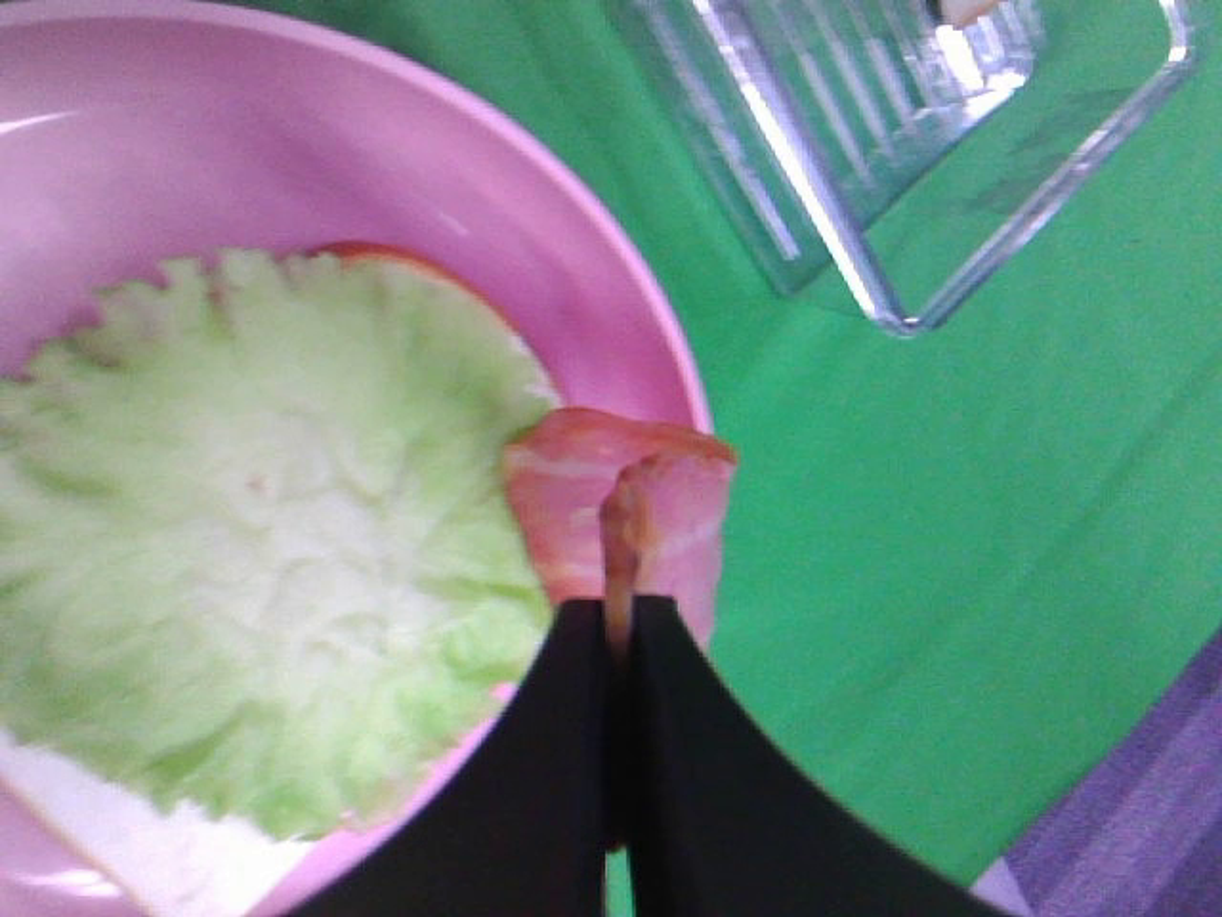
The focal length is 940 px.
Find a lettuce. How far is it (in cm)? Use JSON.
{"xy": [273, 593], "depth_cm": 18.3}
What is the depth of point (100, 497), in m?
0.167
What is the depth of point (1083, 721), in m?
0.349
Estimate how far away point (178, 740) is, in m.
0.179
